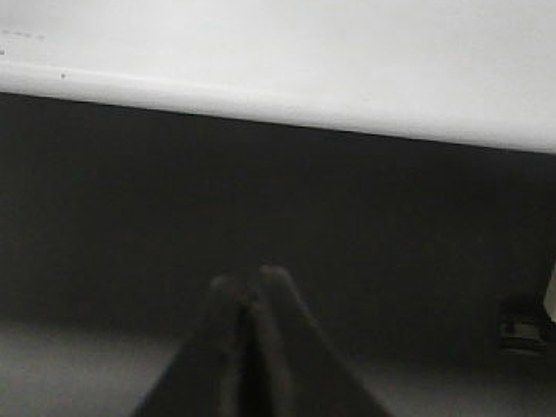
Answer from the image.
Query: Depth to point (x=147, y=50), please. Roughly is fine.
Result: 37 cm.
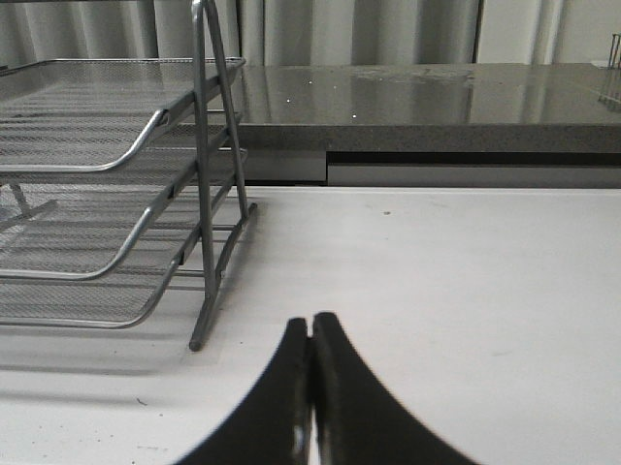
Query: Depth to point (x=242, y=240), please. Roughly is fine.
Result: 57 cm.
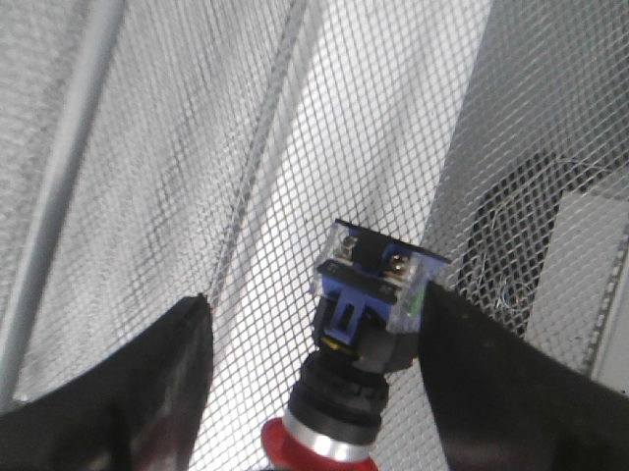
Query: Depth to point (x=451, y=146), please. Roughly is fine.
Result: 26 cm.
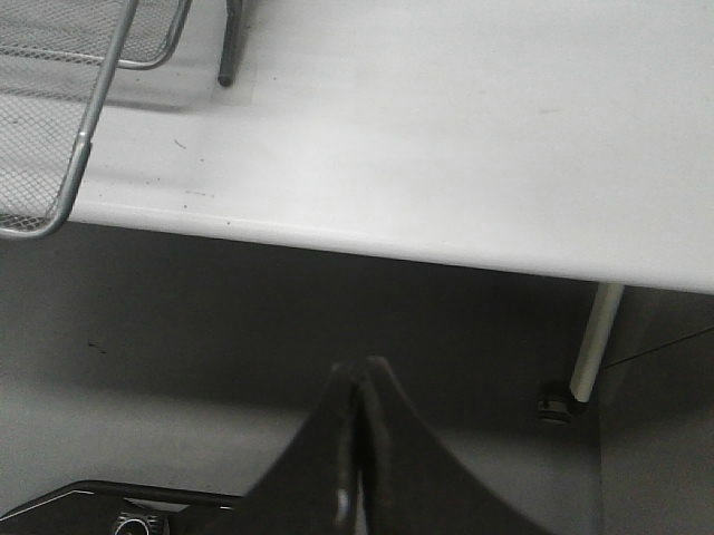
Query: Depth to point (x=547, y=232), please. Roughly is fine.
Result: 38 cm.
